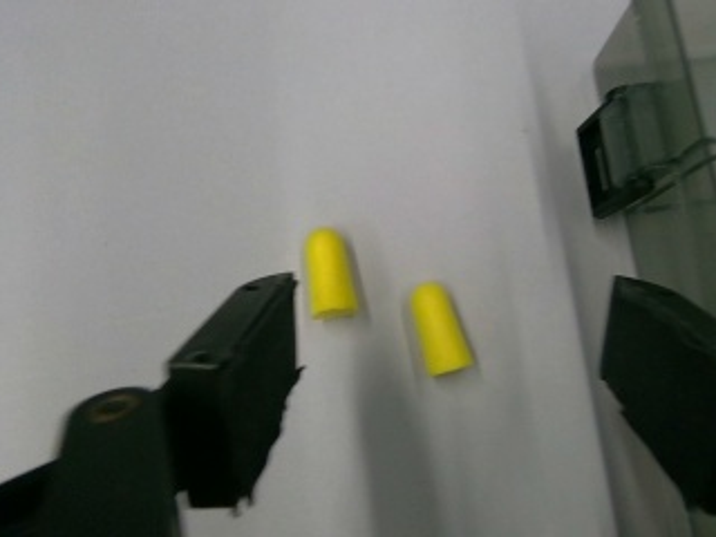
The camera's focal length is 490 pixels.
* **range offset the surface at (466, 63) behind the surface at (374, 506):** 21 mm
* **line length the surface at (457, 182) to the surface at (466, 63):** 40 mm
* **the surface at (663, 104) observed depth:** 103 mm
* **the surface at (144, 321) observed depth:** 143 mm
